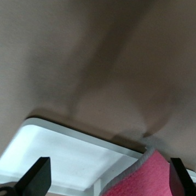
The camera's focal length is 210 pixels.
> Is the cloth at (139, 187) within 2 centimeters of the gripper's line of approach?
no
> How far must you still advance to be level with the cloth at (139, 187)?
2.2 centimeters
